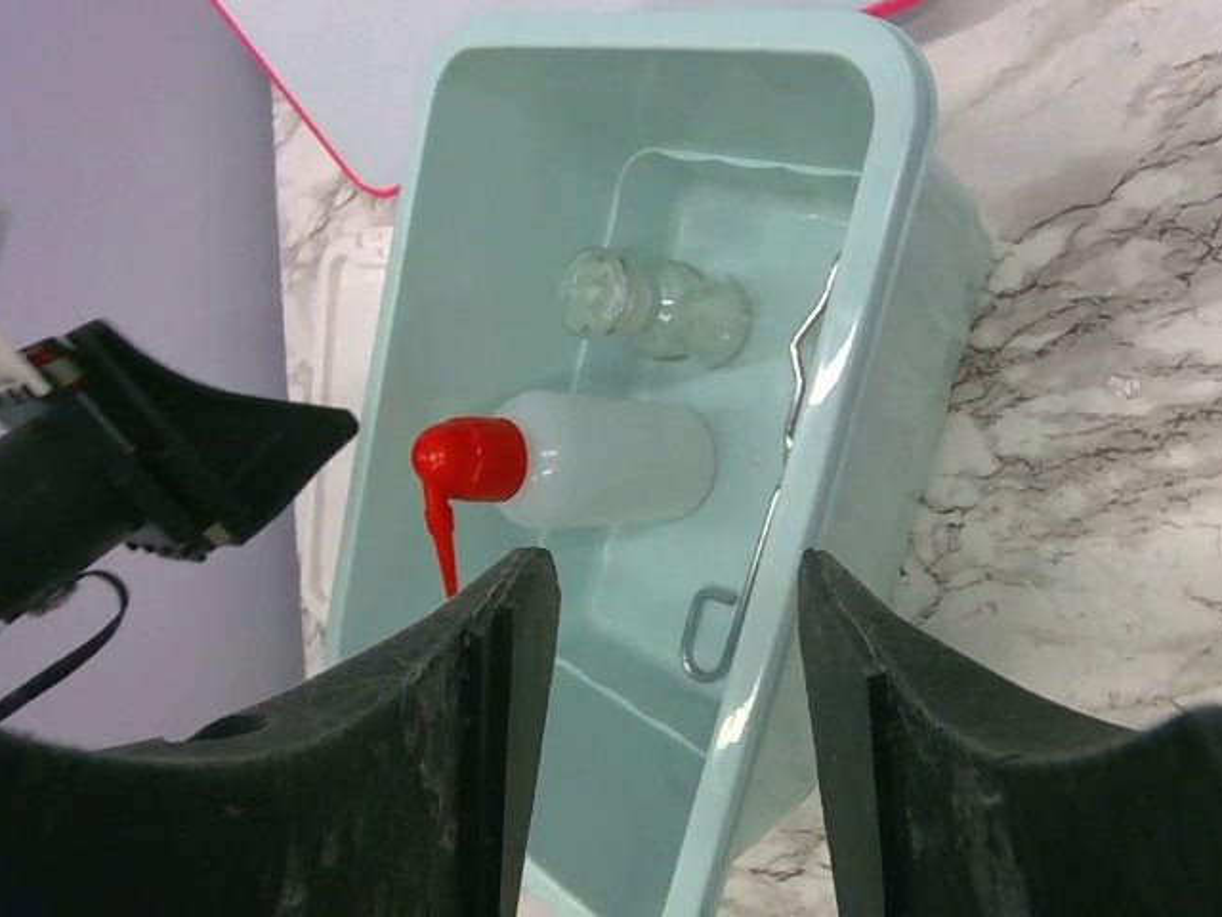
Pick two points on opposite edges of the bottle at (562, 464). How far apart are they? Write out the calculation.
Real size: about 6.0 cm
Edges: (538, 392), (583, 526)
Size in the image = sqrt((583 - 538)^2 + (526 - 392)^2) = 141 px
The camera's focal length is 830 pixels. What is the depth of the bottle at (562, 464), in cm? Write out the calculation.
Depth = focal length * real size / size in the image = 830 * 6.0 / 141 = 35.3 cm
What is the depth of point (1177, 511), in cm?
29.5
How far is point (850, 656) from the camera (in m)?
0.10
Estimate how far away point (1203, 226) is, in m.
0.29
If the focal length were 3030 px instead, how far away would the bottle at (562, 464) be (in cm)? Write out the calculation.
Depth = focal length * real size / size in the image = 3030 * 6.0 / 141 = 128.9 cm
